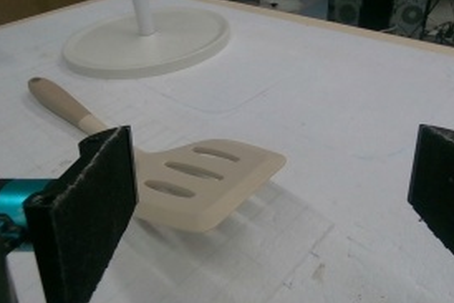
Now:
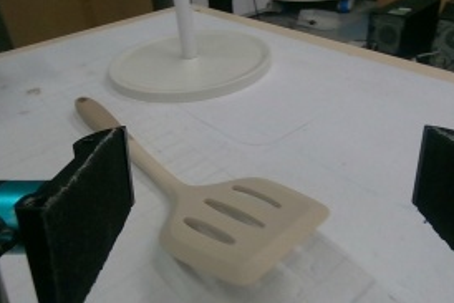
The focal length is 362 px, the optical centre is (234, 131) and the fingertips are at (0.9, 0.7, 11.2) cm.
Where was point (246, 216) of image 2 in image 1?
[205, 172]
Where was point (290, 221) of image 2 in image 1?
[248, 171]
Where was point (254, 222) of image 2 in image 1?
[212, 176]
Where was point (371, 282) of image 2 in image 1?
[330, 226]
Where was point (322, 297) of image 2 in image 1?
[284, 244]
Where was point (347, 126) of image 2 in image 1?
[305, 90]
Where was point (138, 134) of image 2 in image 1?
[97, 111]
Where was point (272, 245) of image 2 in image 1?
[230, 193]
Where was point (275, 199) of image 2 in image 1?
[233, 154]
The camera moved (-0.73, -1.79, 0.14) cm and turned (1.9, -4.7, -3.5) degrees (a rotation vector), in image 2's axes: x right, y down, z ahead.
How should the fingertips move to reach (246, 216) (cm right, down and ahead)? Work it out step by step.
Match in image 1: (205, 172)
Lens distortion: small
Corrected for the turn = (205, 172) rotated by (-1.9, 4.7, 3.5) degrees = (232, 183)
Disparity in y = 183 − 216 = -33 px
Pixels from centre = 183 − 131 = 52 px
Depth = (focal length × move down − pixels from centre × move ahead) / disparity = (362 × (-1.79) − 52 × 0.14) / (-33) = (-647.98 − 7.28) / (-33) = -655.26 / (-33) = 19.9 cm
Right of the camera = (x − centre x) × depth / focal length = (246 − 234) × 19.9 / 362 = 0.7 cm
Down from the camera = (y − centre y) × depth / focal length = (216 − 131) × 19.9 / 362 = 4.7 cm
From the fingertips = (right, down, depth) − fingertips = (0.7, 4.7, 19.9) − (0.9, 0.7, 11.2) = (-0.2, 4.0, 8.7) cm
Between the fingers? no
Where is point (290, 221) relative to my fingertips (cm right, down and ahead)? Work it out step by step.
Match in image 1: (248, 171)
Lens distortion: small
Corrected for the turn = (248, 171) rotated by (-1.9, 4.7, 3.5) degrees = (275, 185)
Disparity in y = 185 − 221 = -36 px
Pixels from centre = 185 − 131 = 54 px
Depth = (focal length × move down − pixels from centre × move ahead) / disparity = (362 × (-1.79) − 54 × 0.14) / (-36) = (-647.98 − 7.56) / (-36) = -655.54 / (-36) = 18.2 cm
Right of the camera = (x − centre x) × depth / focal length = (290 − 234) × 18.2 / 362 = 2.8 cm
Down from the camera = (y − centre y) × depth / focal length = (221 − 131) × 18.2 / 362 = 4.5 cm
From the fingertips = (right, down, depth) − fingertips = (2.8, 4.5, 18.2) − (0.9, 0.7, 11.2) = (1.9, 3.8, 7.0) cm
Between the fingers? no
